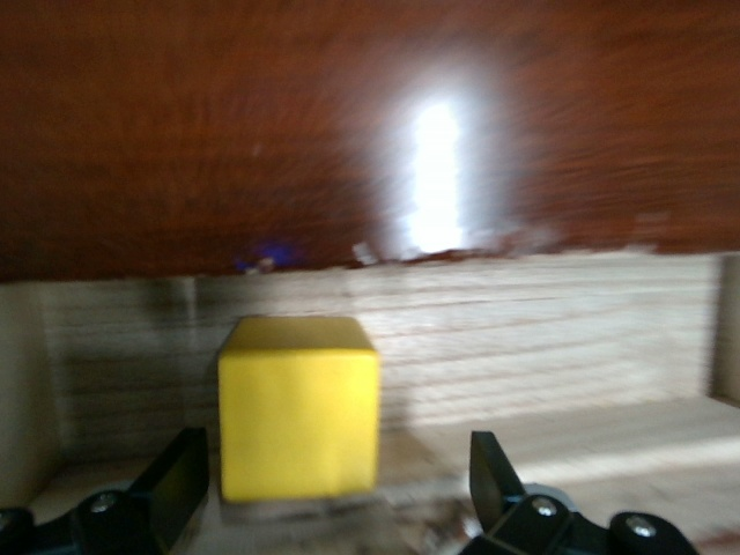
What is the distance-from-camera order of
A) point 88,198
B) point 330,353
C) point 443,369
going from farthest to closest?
1. point 443,369
2. point 330,353
3. point 88,198

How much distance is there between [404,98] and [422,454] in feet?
0.452

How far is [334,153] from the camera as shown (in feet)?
0.308

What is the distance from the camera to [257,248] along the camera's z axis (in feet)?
0.305

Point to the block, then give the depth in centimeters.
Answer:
(298, 406), 12.4 centimeters

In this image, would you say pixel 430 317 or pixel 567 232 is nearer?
pixel 567 232

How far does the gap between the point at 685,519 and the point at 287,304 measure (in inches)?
6.42

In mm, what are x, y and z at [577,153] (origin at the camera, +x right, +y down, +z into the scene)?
(47, -29, 103)

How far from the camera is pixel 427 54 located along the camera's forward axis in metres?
0.095

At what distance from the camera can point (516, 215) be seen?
0.333ft

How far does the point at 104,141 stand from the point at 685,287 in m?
0.240

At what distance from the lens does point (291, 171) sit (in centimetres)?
9.3

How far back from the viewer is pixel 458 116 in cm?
9.7

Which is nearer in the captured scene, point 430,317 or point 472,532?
point 472,532

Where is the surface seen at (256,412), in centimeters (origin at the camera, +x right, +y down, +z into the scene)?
(-3.2, 3.6, 12.2)

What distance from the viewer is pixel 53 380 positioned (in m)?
0.173

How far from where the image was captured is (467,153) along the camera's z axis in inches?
3.87

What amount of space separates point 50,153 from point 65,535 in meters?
0.083
